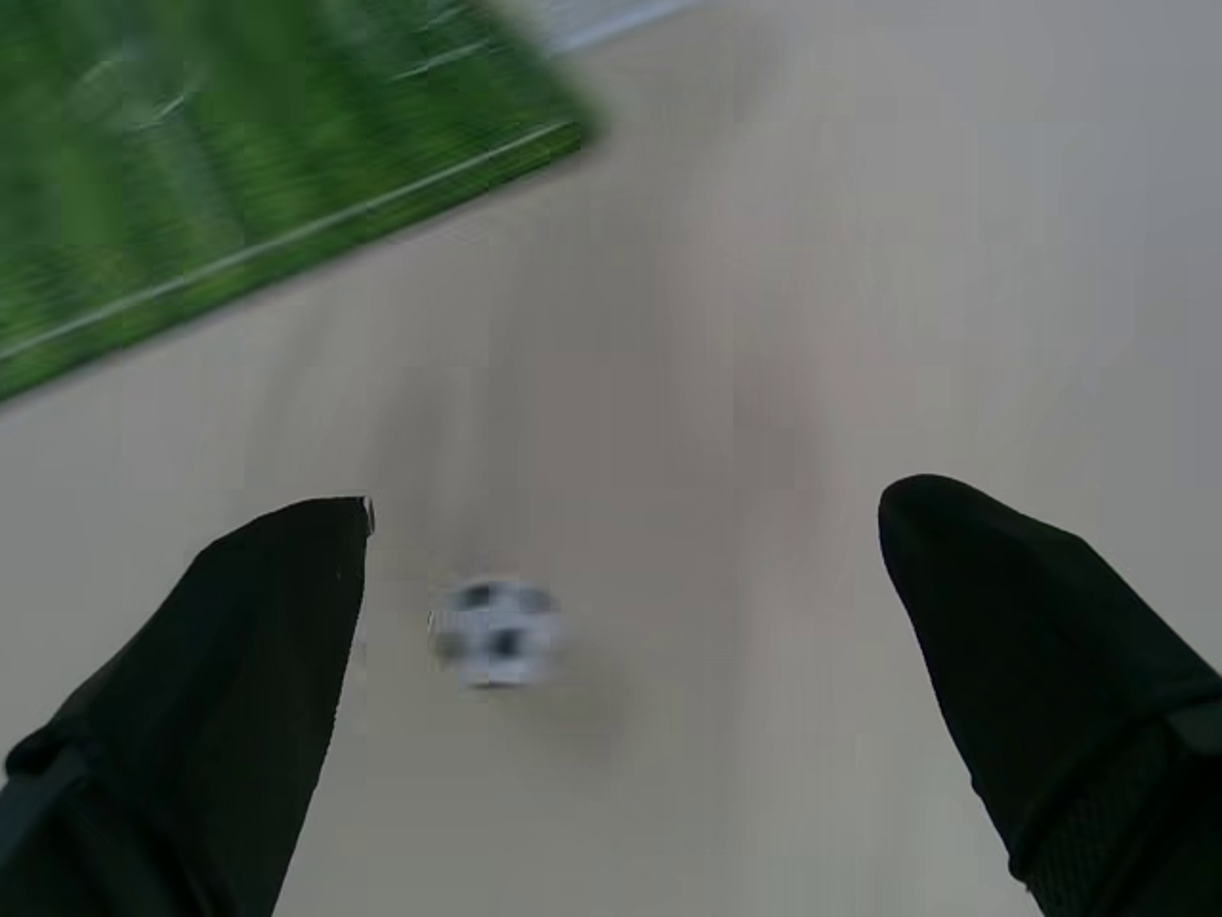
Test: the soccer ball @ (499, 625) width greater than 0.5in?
Yes.

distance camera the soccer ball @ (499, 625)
About 14.8cm.

